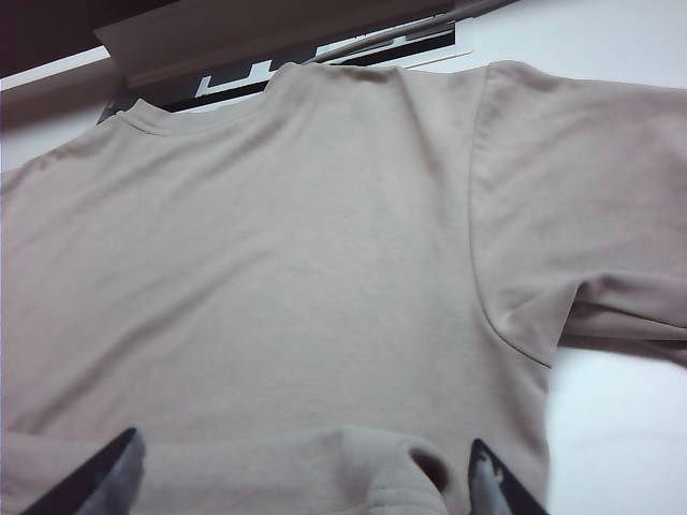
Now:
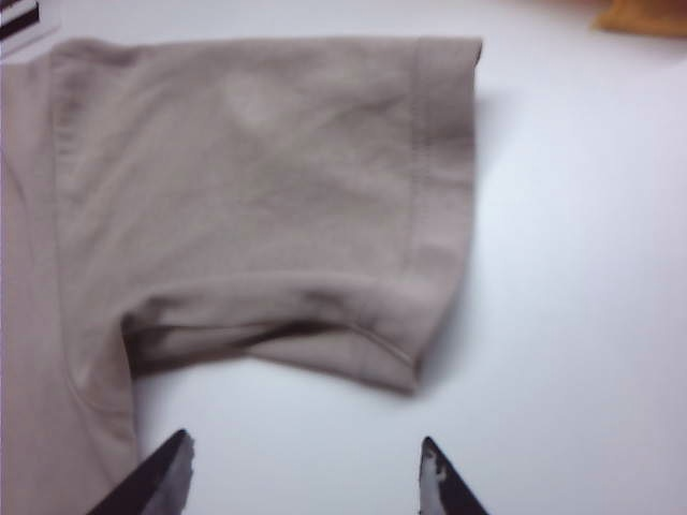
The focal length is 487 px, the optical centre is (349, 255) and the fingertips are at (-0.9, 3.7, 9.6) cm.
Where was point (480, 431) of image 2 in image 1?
out of view
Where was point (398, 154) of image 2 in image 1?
out of view
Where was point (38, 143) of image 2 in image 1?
[458, 135]
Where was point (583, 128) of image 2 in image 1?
out of view
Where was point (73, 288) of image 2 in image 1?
[485, 253]
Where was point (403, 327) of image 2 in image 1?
out of view
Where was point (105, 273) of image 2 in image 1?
[520, 249]
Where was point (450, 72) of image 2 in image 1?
out of view
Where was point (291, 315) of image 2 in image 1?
out of view
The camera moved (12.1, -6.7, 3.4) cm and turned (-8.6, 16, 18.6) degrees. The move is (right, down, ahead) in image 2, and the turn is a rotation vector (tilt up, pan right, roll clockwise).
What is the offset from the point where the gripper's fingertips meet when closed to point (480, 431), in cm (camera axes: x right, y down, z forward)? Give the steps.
Match in image 1: out of view, so can't triangulate
Depth ≈ 17.1 cm
Right of the camera = (x - centre x) · depth / focal length = (480 - 349) · 17.1 / 487 = 4.6 cm
Down from the camera = (y - centre y) · depth / focal length = (431 - 255) · 17.1 / 487 = 6.2 cm
From the fingertips = (right, down, depth) - fingertips = (4.6, 6.2, 17.1) - (-0.9, 3.7, 9.6) = (5.5, 2.5, 7.5) cm
If I closed now, would that point be between the fingertips? no
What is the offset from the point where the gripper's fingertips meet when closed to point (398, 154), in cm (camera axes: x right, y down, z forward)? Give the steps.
Match in image 1: out of view, so can't triangulate
Depth ≈ 21.3 cm
Right of the camera = (x - centre x) · depth / focal length = (398 - 349) · 21.3 / 487 = 2.1 cm
Down from the camera = (y - centre y) · depth / focal length = (154 - 255) · 21.3 / 487 = -4.4 cm
From the fingertips = (right, down, depth) - fingertips = (2.1, -4.4, 21.3) - (-0.9, 3.7, 9.6) = (3.0, -8.1, 11.7) cm
If I closed now, would that point be between the fingertips? no
